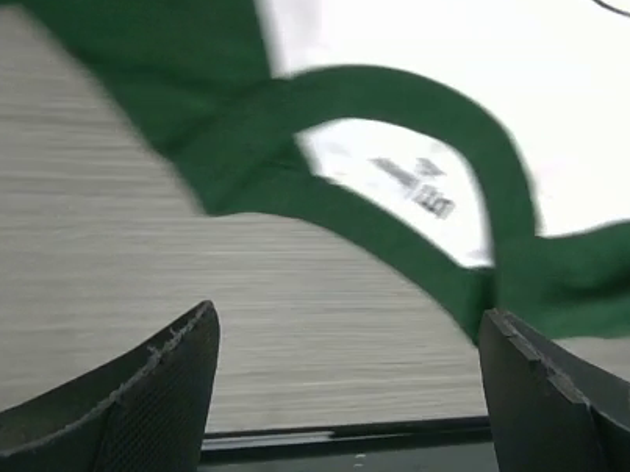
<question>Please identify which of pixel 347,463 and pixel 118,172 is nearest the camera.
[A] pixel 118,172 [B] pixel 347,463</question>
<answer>[A]</answer>
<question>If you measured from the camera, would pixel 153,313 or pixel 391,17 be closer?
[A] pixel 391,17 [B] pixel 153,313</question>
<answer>[A]</answer>
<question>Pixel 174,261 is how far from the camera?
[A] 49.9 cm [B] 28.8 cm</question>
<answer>[B]</answer>
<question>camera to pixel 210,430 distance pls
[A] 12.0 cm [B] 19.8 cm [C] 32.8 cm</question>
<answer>[C]</answer>
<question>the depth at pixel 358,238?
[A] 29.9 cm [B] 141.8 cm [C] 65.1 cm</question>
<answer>[A]</answer>
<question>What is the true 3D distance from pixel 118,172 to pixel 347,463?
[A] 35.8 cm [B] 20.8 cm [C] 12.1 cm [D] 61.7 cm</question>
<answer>[B]</answer>
